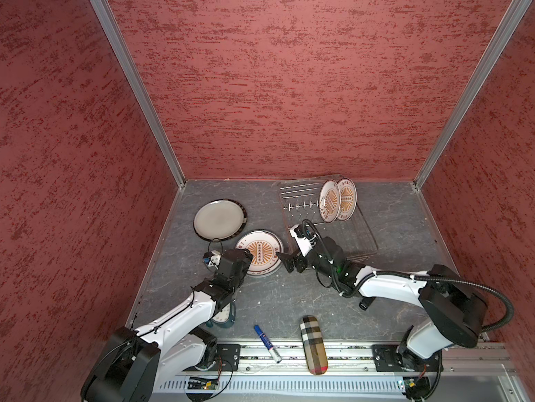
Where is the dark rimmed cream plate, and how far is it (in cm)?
(217, 220), 105.6 cm
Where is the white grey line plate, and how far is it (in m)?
(221, 219), 1.057 m
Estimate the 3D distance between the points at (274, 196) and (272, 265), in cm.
38.0
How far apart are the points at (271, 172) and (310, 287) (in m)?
0.606
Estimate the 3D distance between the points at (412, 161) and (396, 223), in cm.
33.0
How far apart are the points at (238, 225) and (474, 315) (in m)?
0.811
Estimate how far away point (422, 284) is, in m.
0.493
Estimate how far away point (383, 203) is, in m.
1.172
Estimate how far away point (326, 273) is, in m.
0.699
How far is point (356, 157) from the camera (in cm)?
116.9
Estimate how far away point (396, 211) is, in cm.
114.5
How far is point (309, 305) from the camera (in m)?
0.861
